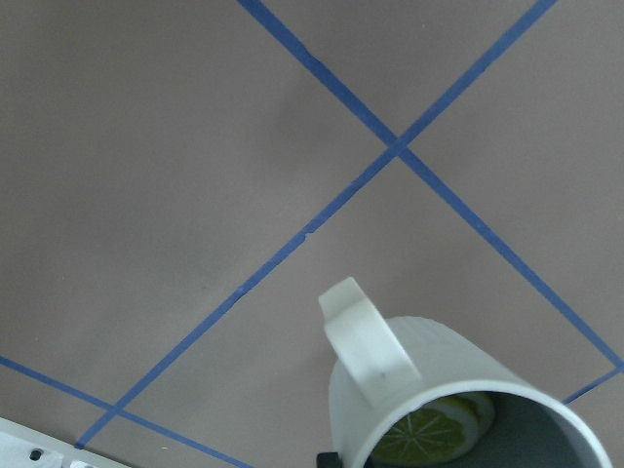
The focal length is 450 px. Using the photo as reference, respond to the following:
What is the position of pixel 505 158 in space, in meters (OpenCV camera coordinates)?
(0.152, -0.062, 0.357)

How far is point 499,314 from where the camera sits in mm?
447

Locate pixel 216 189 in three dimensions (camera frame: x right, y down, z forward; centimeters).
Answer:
(-7.4, -3.7, 35.2)

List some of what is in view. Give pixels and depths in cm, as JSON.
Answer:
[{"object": "lemon", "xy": [429, 433], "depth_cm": 22.2}, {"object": "cup", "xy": [439, 360], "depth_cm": 21.6}]

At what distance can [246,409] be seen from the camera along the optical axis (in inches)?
19.32

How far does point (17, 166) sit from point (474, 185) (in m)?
0.35

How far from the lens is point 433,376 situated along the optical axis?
0.586ft

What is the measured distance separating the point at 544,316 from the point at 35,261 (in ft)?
1.54

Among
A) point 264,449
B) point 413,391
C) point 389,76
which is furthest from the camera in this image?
point 264,449

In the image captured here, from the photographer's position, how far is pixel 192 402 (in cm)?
47.7

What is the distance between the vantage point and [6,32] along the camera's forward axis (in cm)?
28.4

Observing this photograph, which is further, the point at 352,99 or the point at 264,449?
the point at 264,449

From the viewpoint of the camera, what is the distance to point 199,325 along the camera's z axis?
0.42m

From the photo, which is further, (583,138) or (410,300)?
(410,300)

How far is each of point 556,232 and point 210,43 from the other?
0.33m

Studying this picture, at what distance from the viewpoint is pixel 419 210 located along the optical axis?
14.82 inches

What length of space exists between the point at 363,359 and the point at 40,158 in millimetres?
288

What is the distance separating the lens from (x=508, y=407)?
0.715ft
